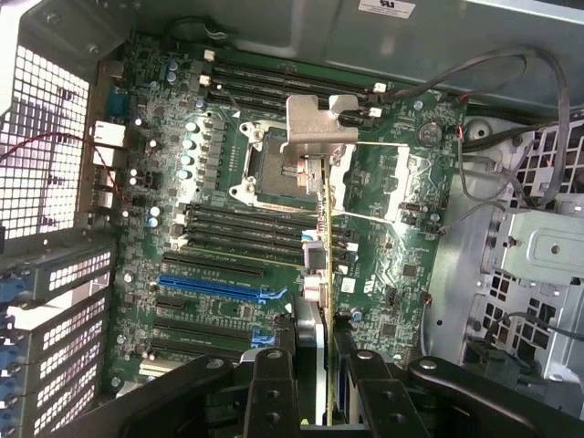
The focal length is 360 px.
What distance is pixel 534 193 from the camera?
30.5cm

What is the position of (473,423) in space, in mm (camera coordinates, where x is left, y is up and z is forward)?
(-46, -51, 90)

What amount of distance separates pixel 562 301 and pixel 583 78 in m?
0.158

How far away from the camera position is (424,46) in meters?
0.242

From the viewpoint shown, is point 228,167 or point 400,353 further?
point 400,353

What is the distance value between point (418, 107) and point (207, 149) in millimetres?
188

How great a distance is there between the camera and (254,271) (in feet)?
1.051

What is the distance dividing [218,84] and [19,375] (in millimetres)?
252

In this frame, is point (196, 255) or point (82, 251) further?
point (196, 255)

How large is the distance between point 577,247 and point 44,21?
0.363 metres

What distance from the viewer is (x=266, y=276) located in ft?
1.067

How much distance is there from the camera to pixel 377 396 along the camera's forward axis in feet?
0.276

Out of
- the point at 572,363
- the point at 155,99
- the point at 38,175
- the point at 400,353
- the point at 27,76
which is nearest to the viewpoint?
the point at 27,76

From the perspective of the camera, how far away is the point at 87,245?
27.9 cm

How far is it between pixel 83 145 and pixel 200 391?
0.250 metres

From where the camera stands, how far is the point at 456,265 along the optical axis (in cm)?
34.5

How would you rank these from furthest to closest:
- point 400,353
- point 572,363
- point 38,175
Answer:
point 400,353 > point 572,363 > point 38,175

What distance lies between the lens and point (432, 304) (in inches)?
13.73

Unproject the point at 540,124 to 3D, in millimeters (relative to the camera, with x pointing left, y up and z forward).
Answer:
(-223, 89, 318)

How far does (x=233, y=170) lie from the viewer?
0.315 m

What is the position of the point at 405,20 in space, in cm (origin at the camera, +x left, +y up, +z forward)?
(-6.9, 12.2, 21.3)

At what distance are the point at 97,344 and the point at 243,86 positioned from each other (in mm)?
257

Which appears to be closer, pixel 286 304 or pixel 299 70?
pixel 299 70
